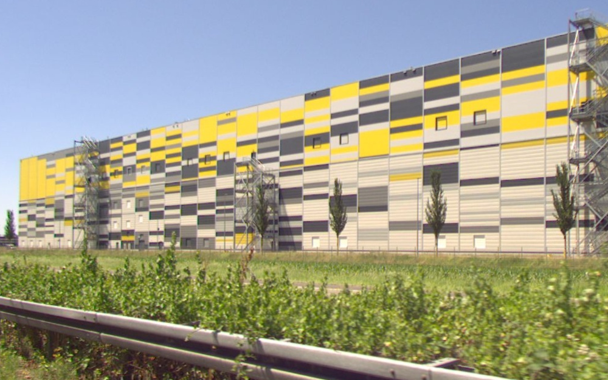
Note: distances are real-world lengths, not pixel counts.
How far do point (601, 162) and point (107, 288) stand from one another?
76.0m

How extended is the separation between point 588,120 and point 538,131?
21.3ft

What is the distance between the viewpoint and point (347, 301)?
6.21 meters

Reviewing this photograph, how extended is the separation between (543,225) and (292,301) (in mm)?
77088

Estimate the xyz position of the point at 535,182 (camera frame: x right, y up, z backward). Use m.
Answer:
(30.61, 0.90, -78.28)

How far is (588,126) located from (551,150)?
17.3 ft

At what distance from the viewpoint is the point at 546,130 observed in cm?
7785

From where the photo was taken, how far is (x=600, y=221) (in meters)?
68.2

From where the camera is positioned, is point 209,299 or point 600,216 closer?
point 209,299

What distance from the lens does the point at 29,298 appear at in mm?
7606

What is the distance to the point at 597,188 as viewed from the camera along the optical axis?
72513 millimetres

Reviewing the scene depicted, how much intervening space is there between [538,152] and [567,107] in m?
6.49

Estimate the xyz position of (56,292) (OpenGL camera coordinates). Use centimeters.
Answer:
(-292, -119, -735)

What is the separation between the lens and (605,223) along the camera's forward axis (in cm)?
7132

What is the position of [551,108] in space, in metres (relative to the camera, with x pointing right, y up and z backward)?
(32.26, 10.20, -77.79)

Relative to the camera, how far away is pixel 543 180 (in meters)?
77.4

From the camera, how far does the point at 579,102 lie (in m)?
75.2

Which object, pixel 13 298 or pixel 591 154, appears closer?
pixel 13 298

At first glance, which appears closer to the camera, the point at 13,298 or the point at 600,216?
the point at 13,298

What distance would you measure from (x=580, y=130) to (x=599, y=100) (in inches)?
231

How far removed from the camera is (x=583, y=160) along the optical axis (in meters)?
71.8
